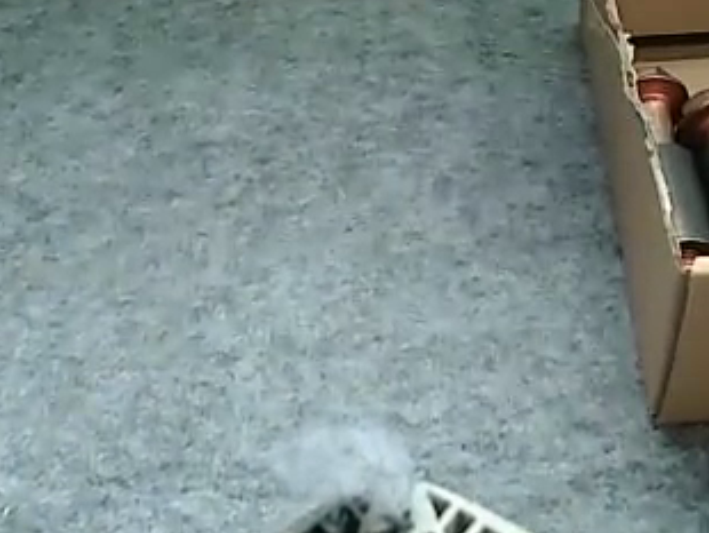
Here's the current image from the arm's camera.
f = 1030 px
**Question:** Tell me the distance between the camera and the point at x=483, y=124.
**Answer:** about 11.5 inches

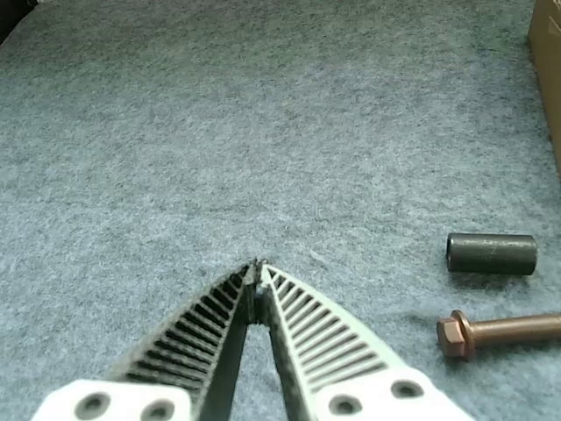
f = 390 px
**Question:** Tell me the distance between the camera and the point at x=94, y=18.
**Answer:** about 17.4 inches

